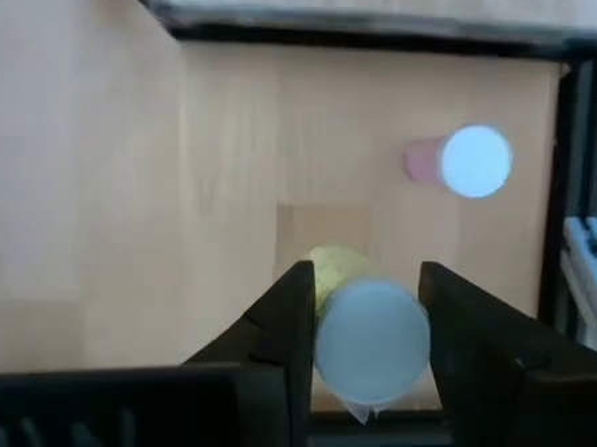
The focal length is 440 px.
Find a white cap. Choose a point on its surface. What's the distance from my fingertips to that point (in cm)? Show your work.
Where the fingertips would meet: pixel (370, 285), depth ≈ 11.0 cm
White cap: pixel (476, 146), depth ≈ 15.7 cm
Forward = object depth − fingertip depth = 15.7 − 11.0 = 4.7 cm
Right of the fingertips ≈ 4.3 cm
Down from the fingertips ≈ -4.2 cm
Distance = √(forward² + right² + down²) = √(4.7² + 4.3² + (-4.2)²) = 7.6 cm
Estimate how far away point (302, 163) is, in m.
0.215
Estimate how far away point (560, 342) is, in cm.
6.6
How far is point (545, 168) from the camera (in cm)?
22.8
